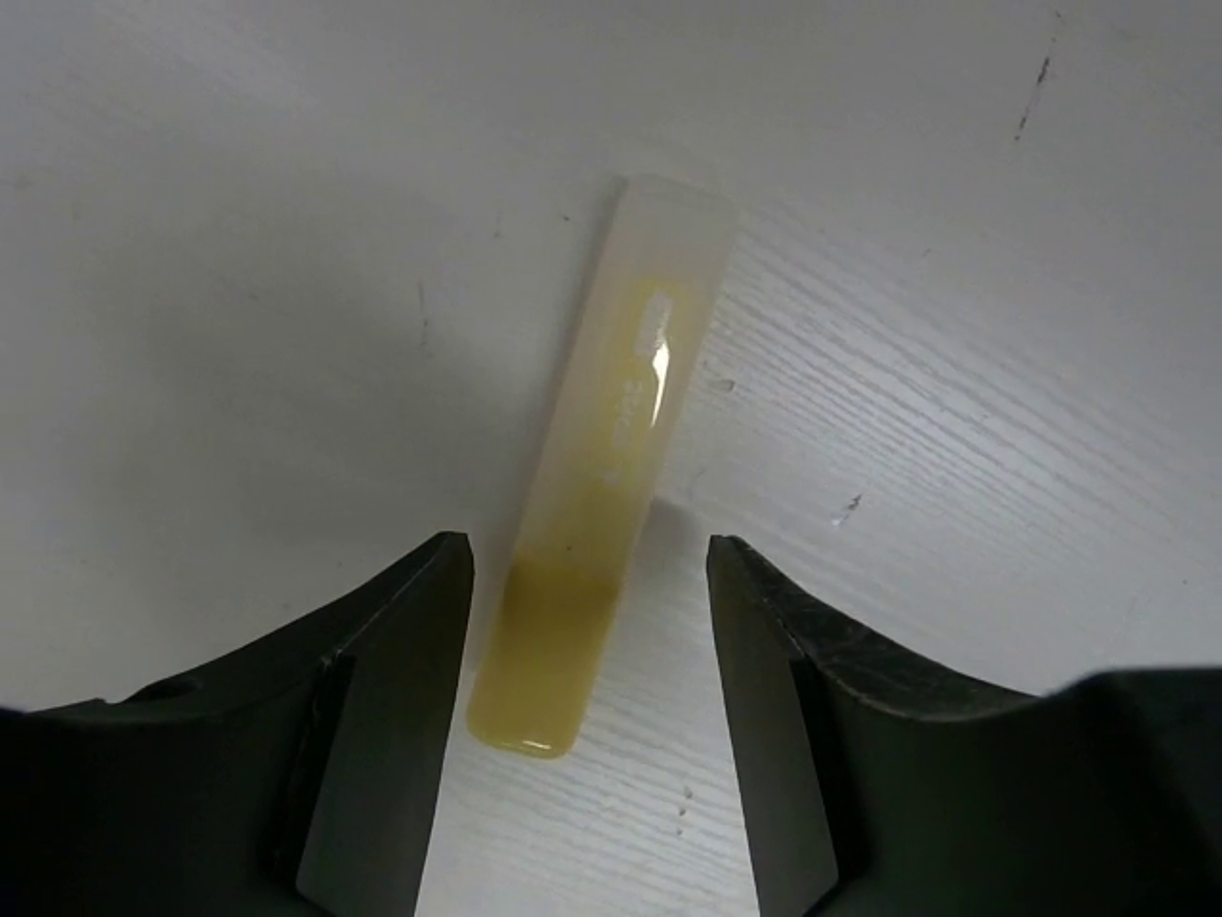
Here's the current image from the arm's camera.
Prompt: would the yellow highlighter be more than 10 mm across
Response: Yes.

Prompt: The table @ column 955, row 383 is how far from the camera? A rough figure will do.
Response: 160 mm.

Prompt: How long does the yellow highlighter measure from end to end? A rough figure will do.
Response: 123 mm.

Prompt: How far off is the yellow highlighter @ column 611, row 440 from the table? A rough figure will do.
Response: 75 mm.

